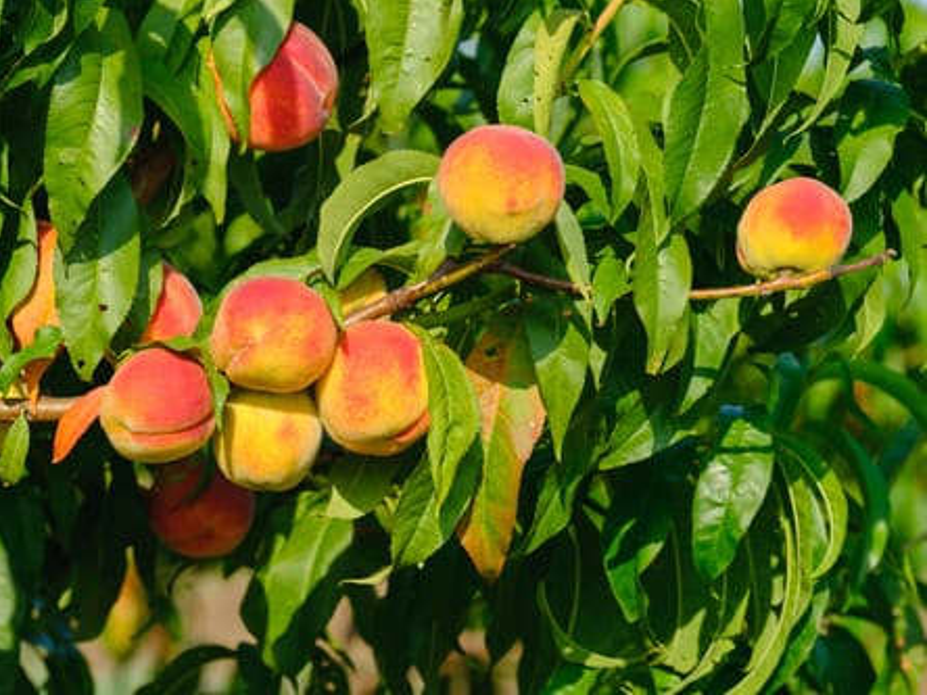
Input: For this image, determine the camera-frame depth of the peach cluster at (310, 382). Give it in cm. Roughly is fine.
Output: 139
